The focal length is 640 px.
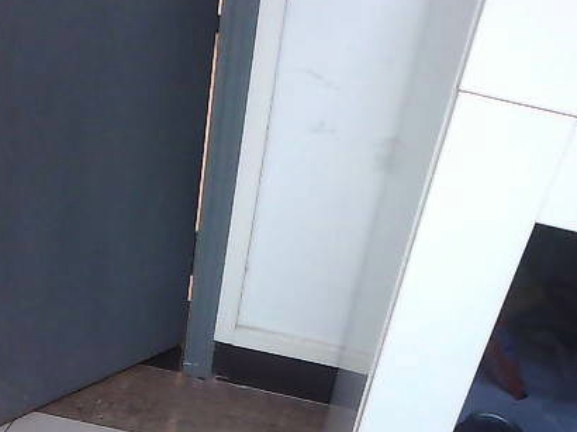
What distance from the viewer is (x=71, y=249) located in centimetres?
113.7

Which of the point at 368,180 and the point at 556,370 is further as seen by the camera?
the point at 368,180

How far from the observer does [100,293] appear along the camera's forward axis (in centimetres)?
123.1

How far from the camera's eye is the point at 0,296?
108.7 cm

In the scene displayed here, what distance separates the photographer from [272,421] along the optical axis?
4.377ft

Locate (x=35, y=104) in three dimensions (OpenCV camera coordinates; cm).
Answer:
(-36.2, -16.0, 96.3)

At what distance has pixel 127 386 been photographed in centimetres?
136.4

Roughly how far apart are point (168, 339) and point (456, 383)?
104.9 cm

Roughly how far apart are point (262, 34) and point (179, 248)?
470 millimetres

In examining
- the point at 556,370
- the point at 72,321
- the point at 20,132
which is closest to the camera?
the point at 556,370

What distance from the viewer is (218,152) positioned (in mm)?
1196

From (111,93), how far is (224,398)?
0.685 meters

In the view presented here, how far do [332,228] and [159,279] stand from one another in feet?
1.238

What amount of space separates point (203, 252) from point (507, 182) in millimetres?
972

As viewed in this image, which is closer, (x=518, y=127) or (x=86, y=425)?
(x=518, y=127)

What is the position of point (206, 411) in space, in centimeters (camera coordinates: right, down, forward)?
(-17.0, 40.6, 133.3)

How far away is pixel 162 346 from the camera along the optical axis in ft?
4.674

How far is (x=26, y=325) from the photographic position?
45.34 inches

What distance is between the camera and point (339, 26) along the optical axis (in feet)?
3.438

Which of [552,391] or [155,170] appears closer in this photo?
[552,391]

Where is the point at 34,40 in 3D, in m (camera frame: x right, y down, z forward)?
(-0.345, -0.240, 0.915)

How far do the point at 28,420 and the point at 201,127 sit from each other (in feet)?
2.110

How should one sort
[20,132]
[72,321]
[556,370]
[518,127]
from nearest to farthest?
[518,127], [556,370], [20,132], [72,321]
